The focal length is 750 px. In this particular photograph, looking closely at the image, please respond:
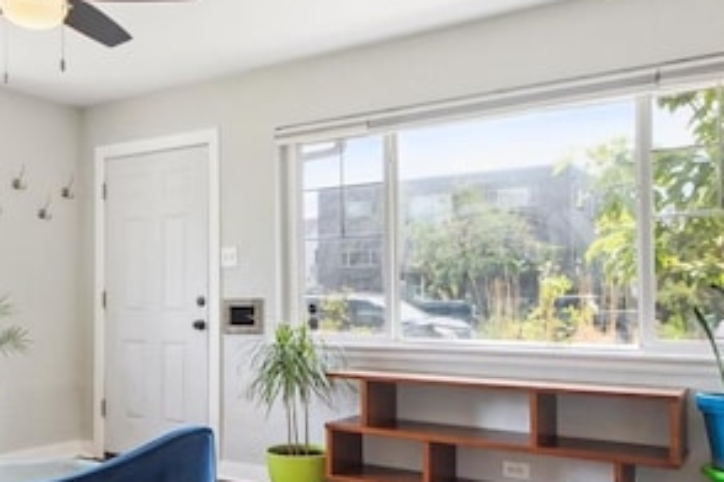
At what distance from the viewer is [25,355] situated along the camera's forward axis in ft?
14.8

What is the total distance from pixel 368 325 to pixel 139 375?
5.45ft

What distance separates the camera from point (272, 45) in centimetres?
406

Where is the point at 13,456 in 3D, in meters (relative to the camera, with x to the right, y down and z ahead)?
(-2.17, 1.34, 4.34)

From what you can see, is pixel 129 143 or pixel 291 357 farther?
pixel 129 143

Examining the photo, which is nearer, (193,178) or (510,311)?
(510,311)

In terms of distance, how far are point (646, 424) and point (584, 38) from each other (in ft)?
5.64

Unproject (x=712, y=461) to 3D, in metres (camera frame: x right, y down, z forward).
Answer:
(1.31, 0.85, 3.05)

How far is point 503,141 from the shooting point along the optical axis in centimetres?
389

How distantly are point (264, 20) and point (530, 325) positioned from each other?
6.37 ft

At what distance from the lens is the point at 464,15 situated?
3791 millimetres

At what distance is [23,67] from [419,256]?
2.50 metres

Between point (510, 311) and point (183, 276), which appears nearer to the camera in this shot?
point (510, 311)

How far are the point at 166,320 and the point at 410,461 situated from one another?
5.98ft

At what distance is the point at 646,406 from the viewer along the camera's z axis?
3364 mm

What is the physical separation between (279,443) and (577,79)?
241 centimetres

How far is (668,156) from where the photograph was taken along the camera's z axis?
11.5ft

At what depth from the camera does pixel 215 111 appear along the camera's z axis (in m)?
4.59

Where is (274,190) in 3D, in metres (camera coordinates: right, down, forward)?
(-0.52, -0.29, 4.35)

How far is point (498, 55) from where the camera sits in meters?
3.82

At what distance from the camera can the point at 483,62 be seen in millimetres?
3850
